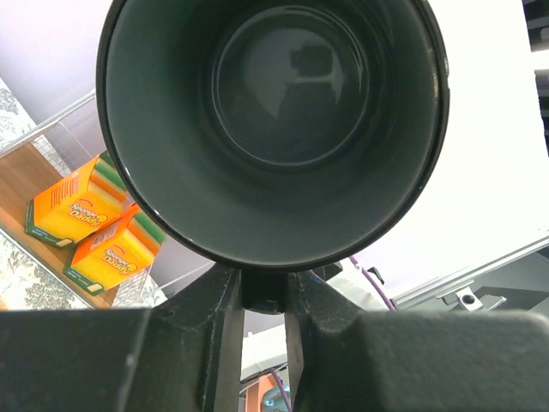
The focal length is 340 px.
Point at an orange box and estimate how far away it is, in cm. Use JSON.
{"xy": [87, 199], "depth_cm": 49.7}
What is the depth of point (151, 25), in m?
0.098
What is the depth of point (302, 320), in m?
0.066
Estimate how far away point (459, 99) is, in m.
0.727
